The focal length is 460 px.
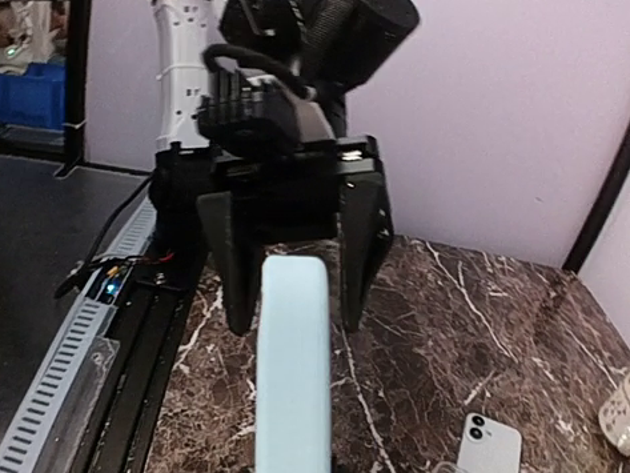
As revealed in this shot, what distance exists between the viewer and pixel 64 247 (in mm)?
538

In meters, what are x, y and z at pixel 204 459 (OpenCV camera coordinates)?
(-0.092, 0.188, 0.347)

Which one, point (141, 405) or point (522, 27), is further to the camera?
point (522, 27)

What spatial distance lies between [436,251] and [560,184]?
30.5 cm

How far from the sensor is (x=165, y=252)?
22.39 inches

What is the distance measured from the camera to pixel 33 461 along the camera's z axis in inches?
11.48

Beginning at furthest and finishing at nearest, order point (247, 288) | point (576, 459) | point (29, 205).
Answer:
point (29, 205), point (576, 459), point (247, 288)

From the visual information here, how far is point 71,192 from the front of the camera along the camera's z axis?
0.658 meters

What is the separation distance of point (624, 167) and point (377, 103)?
0.518m

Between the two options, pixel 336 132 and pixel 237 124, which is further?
pixel 336 132

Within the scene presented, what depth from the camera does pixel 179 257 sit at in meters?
0.567

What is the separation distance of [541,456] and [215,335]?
1.277ft

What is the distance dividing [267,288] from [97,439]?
351 millimetres

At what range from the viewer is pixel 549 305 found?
69.9cm

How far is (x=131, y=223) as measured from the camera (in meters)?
0.623

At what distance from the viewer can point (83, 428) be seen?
335 mm

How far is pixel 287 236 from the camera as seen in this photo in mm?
286

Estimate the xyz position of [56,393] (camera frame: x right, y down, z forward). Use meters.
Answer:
(-0.236, 0.143, 0.354)

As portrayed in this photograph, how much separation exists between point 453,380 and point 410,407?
79 mm

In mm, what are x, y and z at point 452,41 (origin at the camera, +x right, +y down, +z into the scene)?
(224, -315, 673)

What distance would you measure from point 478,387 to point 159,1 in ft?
1.940

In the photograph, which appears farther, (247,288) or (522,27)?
(522,27)

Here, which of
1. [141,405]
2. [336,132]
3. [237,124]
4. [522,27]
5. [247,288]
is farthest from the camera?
[522,27]
